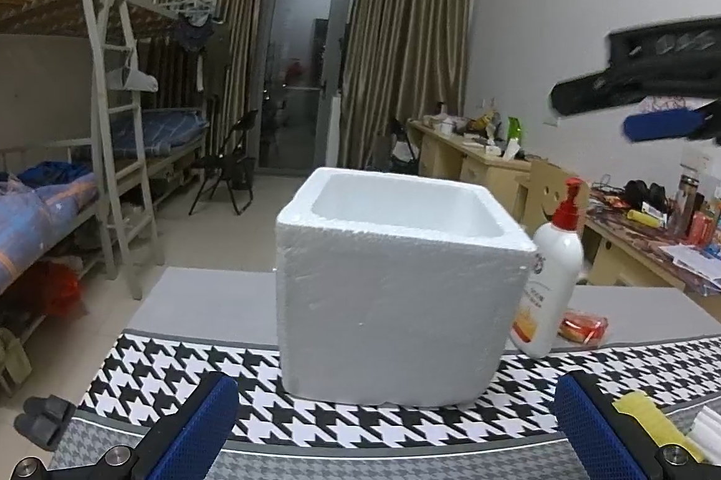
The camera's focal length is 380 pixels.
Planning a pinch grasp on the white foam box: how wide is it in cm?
Looks like 17.1 cm.
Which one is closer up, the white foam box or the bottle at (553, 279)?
That's the white foam box.
